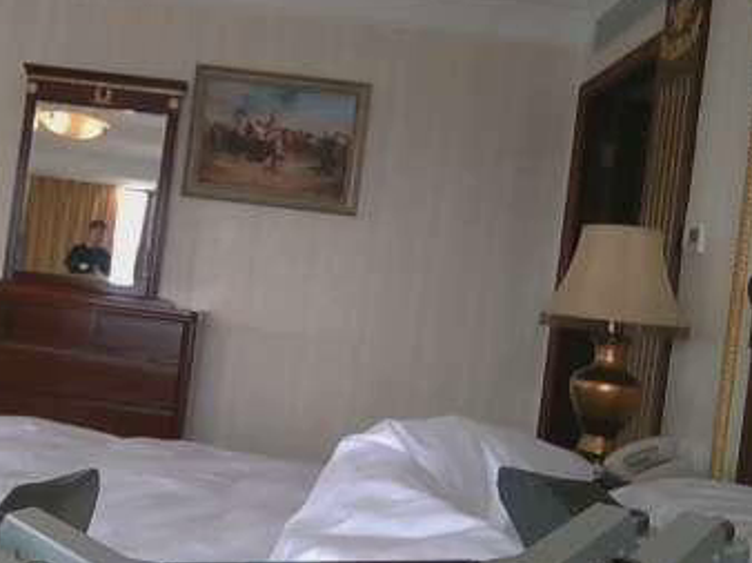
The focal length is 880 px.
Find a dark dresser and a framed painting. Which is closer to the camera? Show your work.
Dark dresser: pixel (58, 352), depth ≈ 346.4 cm
Framed painting: pixel (276, 139), depth ≈ 390.4 cm
Depths: 346.4 < 390.4
Answer: dark dresser
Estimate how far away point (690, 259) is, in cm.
264.7
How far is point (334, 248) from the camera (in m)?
3.899
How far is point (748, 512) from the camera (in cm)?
165.1
